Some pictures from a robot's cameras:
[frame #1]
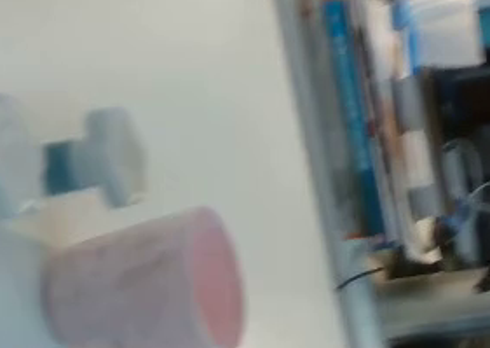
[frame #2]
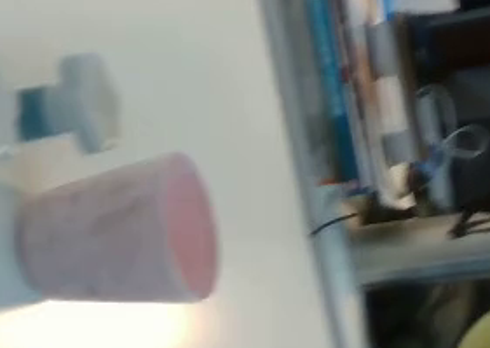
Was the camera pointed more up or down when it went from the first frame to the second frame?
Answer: down
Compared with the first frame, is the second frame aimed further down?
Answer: yes
